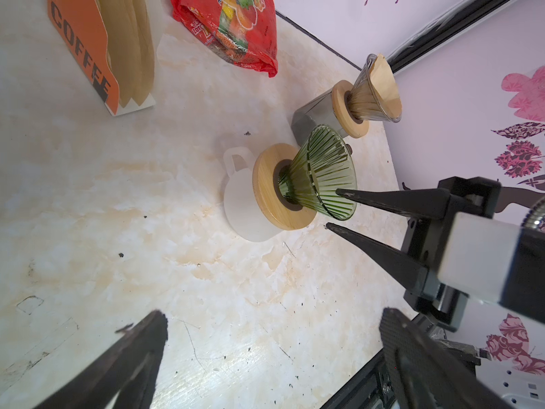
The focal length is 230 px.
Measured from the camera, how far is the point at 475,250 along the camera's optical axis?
0.097 m

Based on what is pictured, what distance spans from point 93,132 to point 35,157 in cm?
5.2

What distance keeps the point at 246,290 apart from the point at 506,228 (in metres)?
0.281

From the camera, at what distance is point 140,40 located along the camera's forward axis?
0.735 ft

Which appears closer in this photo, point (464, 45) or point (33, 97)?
point (33, 97)

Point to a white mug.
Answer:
(242, 209)

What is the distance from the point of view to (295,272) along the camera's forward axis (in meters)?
0.382

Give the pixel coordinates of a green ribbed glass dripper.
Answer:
[322,177]

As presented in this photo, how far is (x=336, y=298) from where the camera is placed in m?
0.434

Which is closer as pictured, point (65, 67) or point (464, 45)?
point (65, 67)

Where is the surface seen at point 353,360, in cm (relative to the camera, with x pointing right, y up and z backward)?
(14.8, -26.6, -43.1)

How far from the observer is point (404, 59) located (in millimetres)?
751

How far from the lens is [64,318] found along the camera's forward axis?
0.664ft

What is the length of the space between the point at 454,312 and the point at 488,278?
0.084 metres

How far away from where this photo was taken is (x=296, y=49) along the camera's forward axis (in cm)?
51.7

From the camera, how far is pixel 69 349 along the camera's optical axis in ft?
0.661

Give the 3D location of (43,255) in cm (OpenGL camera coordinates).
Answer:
(-19.9, -4.2, -20.1)

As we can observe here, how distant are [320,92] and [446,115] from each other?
1.415 feet

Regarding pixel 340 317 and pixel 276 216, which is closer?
pixel 276 216
